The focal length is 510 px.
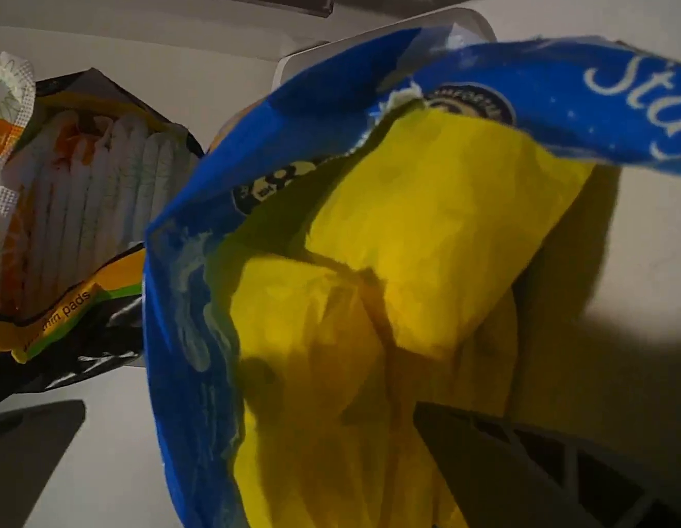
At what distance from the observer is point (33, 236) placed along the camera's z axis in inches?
7.61

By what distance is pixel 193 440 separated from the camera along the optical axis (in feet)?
0.409

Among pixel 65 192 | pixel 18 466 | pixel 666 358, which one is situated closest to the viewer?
pixel 18 466

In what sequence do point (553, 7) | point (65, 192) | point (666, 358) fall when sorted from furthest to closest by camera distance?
point (65, 192), point (553, 7), point (666, 358)

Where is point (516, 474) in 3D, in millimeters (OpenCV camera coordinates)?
(29, 34, 82)

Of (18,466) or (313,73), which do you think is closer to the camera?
(18,466)

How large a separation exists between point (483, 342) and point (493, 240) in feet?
0.150

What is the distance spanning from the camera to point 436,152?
100 millimetres

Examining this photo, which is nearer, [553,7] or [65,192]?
[553,7]

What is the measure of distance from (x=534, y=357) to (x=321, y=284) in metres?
0.067

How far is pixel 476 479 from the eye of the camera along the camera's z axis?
9.3 cm

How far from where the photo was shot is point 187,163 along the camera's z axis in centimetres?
21.6

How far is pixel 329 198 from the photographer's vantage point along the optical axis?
13.0cm

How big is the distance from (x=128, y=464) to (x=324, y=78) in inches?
120.64

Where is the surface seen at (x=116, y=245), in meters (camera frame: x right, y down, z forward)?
(-0.098, -0.008, 0.210)

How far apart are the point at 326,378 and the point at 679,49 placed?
9.8 centimetres

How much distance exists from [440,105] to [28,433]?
0.102 m

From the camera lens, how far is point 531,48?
4.21 inches

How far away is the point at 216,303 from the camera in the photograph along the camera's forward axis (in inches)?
5.07

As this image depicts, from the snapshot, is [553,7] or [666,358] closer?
[666,358]

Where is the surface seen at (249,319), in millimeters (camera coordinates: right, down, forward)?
(-21, 13, 118)

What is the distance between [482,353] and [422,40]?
0.263ft

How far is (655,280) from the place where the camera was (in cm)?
10.4
